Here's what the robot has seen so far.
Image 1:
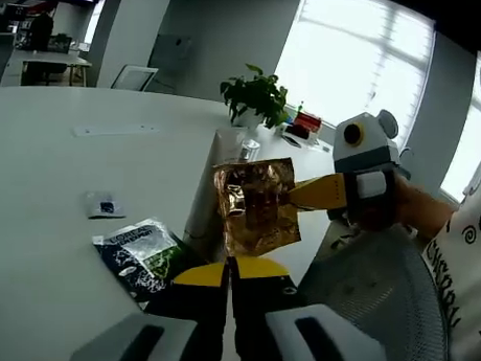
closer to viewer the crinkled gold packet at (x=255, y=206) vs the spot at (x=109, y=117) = The crinkled gold packet at (x=255, y=206)
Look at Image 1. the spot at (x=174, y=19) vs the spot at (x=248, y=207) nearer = The spot at (x=248, y=207)
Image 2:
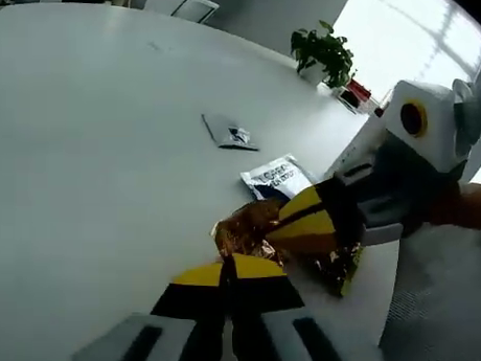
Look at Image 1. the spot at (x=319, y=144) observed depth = 1.66 m
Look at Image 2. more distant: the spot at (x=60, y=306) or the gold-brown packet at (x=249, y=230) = The gold-brown packet at (x=249, y=230)
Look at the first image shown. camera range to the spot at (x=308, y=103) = 2.41 m
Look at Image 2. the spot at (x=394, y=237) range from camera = 0.13 m
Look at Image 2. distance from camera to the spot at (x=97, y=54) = 0.25 m
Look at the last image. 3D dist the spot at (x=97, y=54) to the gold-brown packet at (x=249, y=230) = 0.34 m
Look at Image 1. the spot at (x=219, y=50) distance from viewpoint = 2.70 m
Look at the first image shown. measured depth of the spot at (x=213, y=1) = 2.55 m
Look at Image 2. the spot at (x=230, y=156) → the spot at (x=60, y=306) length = 0.21 m
